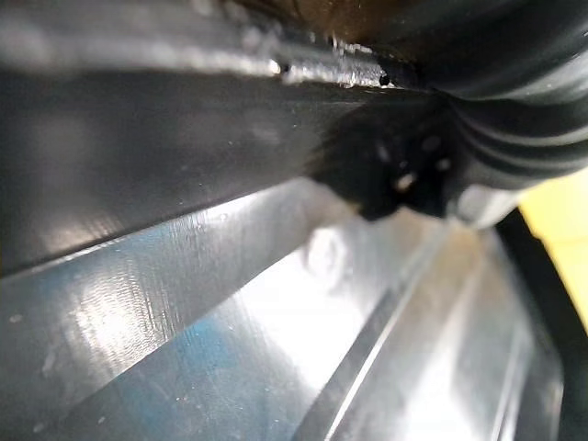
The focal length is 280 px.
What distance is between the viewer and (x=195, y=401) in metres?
0.084

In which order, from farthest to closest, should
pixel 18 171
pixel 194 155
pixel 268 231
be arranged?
1. pixel 268 231
2. pixel 194 155
3. pixel 18 171

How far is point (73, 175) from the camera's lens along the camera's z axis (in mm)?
65

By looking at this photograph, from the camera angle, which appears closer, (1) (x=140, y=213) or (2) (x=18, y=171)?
(2) (x=18, y=171)

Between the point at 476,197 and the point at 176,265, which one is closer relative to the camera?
the point at 176,265

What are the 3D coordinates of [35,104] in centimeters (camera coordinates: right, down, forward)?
(-4.5, -2.1, 4.6)

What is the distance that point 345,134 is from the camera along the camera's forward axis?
0.362 ft

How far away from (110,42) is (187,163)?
0.039m

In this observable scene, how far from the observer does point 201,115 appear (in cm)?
6.9

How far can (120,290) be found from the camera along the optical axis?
8.2 centimetres

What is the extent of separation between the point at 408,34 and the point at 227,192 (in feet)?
0.237

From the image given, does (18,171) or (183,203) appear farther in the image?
(183,203)

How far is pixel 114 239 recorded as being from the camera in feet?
0.276

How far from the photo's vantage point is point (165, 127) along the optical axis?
6.7 cm

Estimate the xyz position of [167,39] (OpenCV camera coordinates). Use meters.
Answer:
(-0.023, -0.032, 0.047)

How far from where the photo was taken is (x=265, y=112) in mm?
75

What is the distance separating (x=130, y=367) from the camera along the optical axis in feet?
0.256

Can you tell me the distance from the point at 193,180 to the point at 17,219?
4.2 centimetres

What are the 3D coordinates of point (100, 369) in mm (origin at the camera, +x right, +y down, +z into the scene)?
(-55, 38, 75)

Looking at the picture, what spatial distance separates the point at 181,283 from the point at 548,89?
106mm

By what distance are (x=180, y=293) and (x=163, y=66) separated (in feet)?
0.212

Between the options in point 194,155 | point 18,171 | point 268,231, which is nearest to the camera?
point 18,171

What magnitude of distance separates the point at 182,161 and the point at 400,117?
8.6cm
